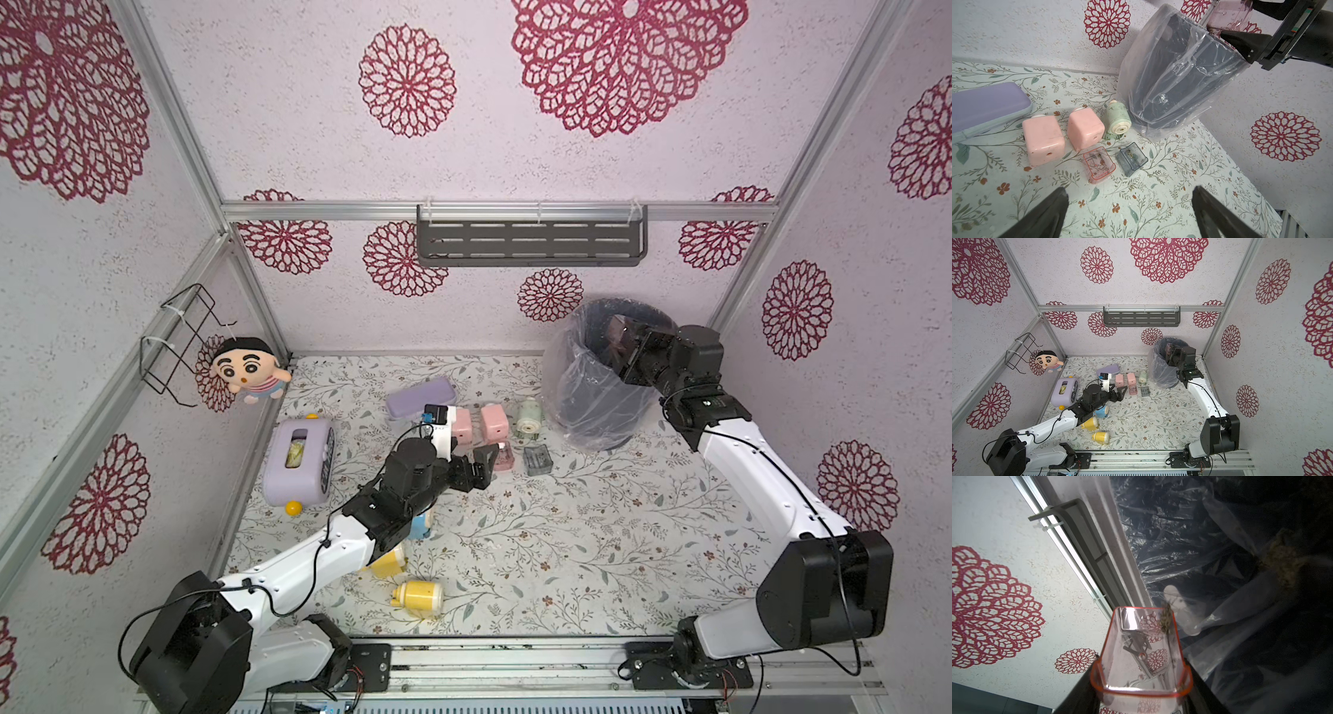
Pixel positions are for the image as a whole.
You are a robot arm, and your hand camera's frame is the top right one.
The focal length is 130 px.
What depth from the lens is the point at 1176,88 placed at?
29.1 cm

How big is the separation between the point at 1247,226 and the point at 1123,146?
0.315 meters

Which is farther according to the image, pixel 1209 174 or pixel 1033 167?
pixel 1209 174

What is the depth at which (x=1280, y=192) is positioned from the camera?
1.631 feet

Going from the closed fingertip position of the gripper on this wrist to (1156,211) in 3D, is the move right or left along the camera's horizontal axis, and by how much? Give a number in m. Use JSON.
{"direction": "right", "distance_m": 0.051}

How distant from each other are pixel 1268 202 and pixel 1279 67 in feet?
1.476

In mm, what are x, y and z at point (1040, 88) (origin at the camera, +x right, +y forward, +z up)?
(-257, 367, 75)

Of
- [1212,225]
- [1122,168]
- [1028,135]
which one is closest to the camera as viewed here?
[1212,225]

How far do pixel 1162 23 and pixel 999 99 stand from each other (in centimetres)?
35.8

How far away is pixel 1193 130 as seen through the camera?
552 millimetres

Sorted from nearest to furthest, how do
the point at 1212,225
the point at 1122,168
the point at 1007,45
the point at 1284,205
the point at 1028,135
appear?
1. the point at 1212,225
2. the point at 1028,135
3. the point at 1122,168
4. the point at 1007,45
5. the point at 1284,205

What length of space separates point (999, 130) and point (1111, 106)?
0.227 meters

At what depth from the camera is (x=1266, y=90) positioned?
49.8 centimetres

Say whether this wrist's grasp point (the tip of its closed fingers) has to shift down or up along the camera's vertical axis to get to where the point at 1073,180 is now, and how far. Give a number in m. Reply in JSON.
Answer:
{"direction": "down", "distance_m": 0.067}

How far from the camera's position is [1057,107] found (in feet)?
1.164

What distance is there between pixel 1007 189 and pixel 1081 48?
1.405 ft

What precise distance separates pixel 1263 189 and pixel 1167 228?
1.701 feet

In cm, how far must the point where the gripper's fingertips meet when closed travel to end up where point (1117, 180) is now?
22.5

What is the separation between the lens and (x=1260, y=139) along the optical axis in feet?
1.725

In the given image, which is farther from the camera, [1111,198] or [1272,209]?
[1272,209]

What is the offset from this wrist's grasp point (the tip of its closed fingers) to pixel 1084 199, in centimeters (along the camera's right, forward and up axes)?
(-9.3, 15.7, -9.5)

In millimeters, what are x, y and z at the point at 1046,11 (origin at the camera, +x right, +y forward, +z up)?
(-237, 364, 273)

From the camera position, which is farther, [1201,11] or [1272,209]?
[1201,11]

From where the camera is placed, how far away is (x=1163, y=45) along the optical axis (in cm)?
28.5

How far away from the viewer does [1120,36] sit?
50.4 centimetres

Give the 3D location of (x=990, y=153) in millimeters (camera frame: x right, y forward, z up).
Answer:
(-256, 238, -60)

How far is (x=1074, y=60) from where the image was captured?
0.493 meters
